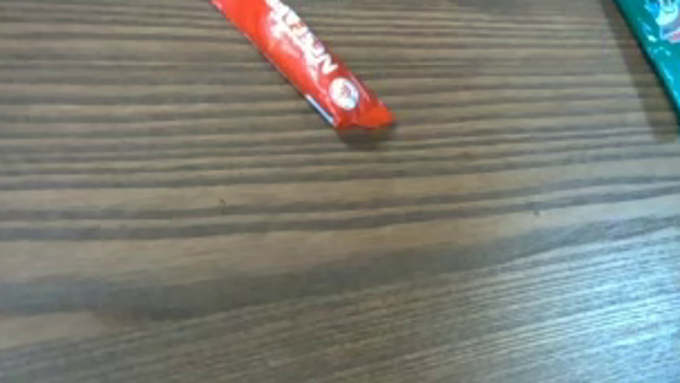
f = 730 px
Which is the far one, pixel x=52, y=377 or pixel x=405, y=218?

pixel x=405, y=218

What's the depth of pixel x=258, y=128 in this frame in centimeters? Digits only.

33.5

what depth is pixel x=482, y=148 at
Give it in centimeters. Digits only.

36.1

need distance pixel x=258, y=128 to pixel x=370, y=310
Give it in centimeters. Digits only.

9.5

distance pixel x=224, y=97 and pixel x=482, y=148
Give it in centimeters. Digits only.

12.6

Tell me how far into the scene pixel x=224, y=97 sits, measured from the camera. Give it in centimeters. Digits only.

33.7

